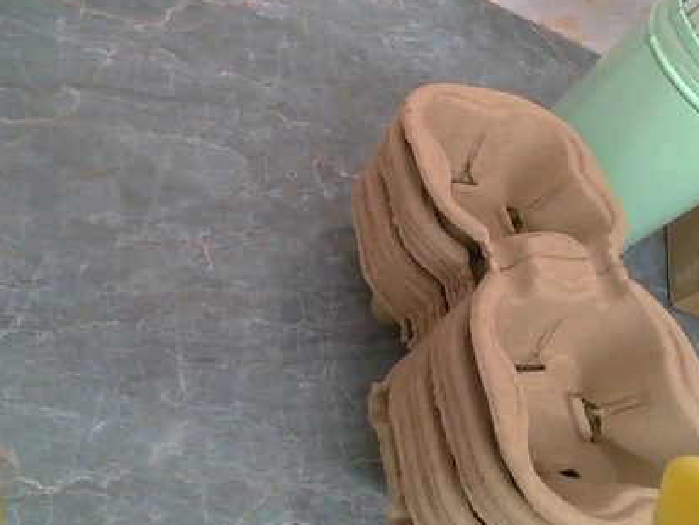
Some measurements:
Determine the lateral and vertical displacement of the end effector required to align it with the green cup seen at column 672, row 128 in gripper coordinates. right 17.8 centimeters and down 2.5 centimeters
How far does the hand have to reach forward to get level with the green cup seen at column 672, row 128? ~26.4 centimeters
